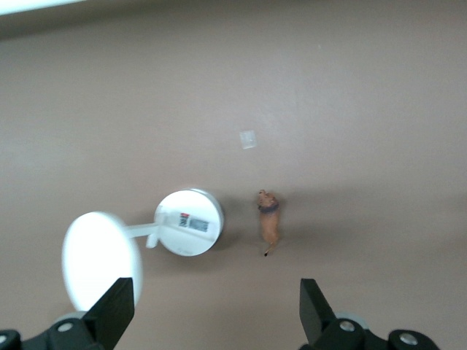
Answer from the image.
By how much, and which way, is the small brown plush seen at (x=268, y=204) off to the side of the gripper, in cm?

5.9 centimetres to the right

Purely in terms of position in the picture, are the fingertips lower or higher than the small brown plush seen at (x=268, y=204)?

lower

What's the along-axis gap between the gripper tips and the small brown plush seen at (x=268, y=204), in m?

~0.267 metres

